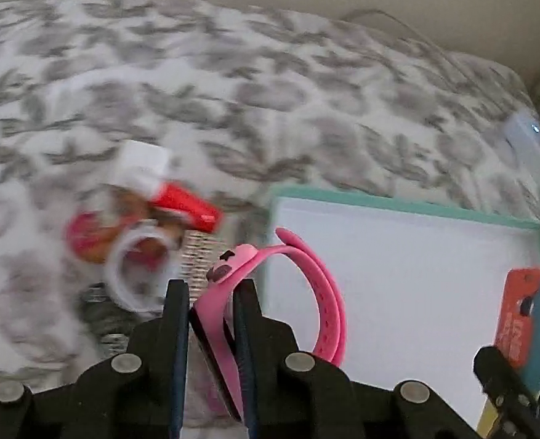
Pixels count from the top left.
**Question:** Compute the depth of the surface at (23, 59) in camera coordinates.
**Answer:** 33.5 cm

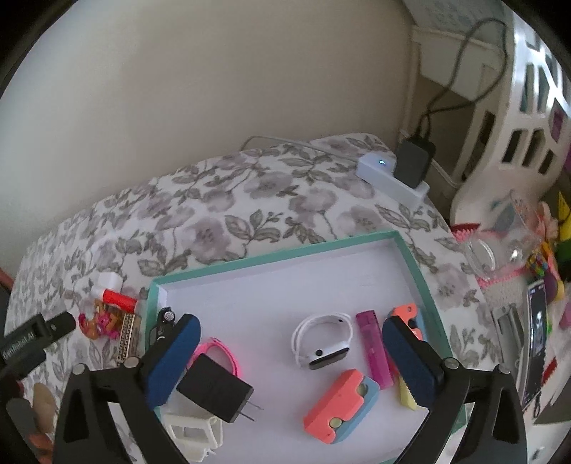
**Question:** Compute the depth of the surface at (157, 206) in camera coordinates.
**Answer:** 33.8 cm

